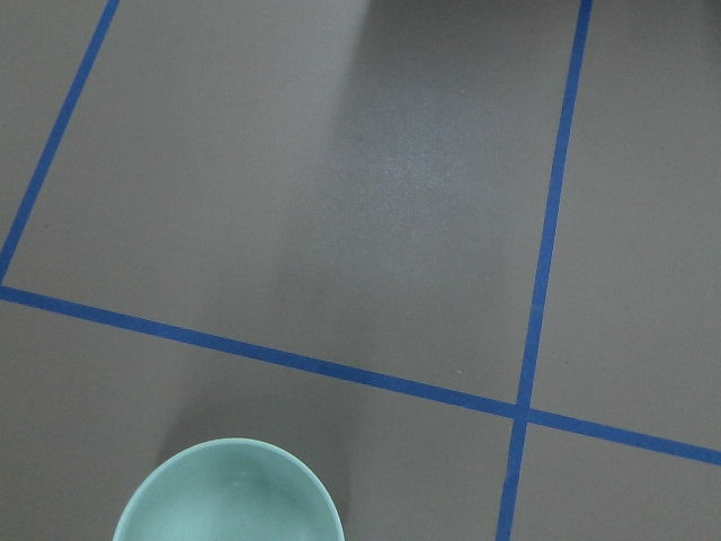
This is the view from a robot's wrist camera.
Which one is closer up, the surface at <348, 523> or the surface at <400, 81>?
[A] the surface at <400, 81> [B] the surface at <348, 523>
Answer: B
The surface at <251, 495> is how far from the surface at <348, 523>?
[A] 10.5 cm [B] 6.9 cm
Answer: B
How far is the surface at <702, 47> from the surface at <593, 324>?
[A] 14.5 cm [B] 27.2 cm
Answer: B
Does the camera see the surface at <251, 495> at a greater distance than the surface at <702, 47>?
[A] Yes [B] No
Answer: B
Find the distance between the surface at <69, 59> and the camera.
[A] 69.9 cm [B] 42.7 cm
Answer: B
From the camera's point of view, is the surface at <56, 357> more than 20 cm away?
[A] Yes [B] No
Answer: A
